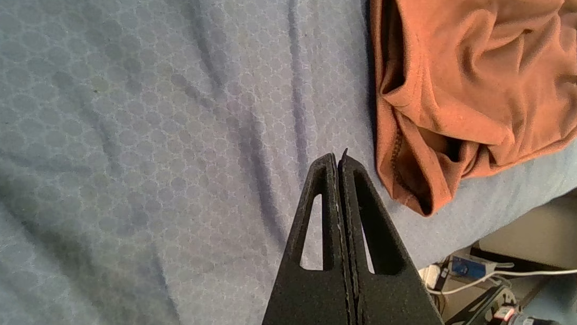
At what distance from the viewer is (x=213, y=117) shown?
173mm

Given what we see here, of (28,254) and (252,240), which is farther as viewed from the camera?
(252,240)

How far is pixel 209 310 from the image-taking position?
18.0cm

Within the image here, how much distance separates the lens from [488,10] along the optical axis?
0.297 metres

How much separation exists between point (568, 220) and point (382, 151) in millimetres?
1271

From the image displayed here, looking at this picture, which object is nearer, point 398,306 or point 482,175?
point 398,306

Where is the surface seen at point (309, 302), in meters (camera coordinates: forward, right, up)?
(0.074, 0.005, -0.031)

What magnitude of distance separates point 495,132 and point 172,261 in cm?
27.2

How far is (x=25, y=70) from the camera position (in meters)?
0.127

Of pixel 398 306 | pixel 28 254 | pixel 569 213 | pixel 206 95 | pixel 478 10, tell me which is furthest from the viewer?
pixel 569 213

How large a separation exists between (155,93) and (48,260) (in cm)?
7.7

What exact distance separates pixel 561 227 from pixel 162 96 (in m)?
1.437

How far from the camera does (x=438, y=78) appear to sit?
0.283 meters

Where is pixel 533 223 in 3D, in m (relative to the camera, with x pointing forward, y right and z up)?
(1.229, 0.919, -0.227)

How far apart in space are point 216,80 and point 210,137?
28 mm

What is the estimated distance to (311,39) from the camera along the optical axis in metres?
0.208

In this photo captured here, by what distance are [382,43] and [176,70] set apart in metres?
0.147

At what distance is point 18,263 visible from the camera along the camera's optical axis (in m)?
0.124

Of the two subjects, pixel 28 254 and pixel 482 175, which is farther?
pixel 482 175

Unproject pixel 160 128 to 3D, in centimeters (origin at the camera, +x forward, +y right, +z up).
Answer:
(15.7, -5.7, 1.5)

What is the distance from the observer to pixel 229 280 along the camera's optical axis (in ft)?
0.612

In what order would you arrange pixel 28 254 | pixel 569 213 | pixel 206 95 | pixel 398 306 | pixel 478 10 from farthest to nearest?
1. pixel 569 213
2. pixel 478 10
3. pixel 206 95
4. pixel 28 254
5. pixel 398 306

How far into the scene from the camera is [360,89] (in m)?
0.241
